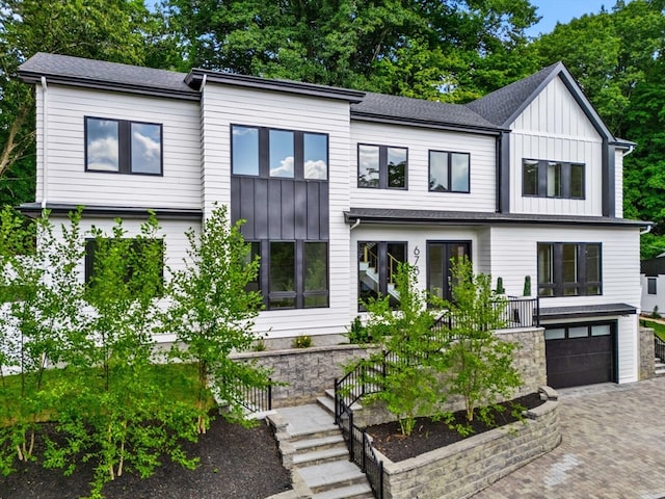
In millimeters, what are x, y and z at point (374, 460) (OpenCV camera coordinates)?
(831, 4153, 8500)

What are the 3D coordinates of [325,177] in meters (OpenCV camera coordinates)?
(-0.20, -2.18, 13.01)

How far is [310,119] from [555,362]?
12282 mm

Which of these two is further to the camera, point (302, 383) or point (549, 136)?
point (549, 136)

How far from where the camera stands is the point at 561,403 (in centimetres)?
1436

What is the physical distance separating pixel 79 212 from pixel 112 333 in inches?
82.3

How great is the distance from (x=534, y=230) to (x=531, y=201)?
1.63 metres

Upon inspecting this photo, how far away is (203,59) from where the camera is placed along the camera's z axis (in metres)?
26.8

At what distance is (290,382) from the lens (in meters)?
11.0

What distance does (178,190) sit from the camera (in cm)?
1224

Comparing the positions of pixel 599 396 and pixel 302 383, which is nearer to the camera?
pixel 302 383

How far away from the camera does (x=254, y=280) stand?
12078mm

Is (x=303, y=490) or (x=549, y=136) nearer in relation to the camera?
(x=303, y=490)

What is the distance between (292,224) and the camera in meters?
12.6

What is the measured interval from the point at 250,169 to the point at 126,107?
3.74 m

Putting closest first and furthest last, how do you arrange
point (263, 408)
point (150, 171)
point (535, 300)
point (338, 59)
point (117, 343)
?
point (117, 343) < point (263, 408) < point (150, 171) < point (535, 300) < point (338, 59)

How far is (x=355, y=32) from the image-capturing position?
24984 millimetres

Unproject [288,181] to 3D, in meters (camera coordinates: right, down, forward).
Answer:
(-1.29, -1.99, 12.57)

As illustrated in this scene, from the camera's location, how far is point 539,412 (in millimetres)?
11211

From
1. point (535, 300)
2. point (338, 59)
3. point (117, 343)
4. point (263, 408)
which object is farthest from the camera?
point (338, 59)

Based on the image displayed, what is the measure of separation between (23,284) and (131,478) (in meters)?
3.67

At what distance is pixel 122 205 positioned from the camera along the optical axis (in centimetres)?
1164

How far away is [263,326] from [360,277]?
3619 mm
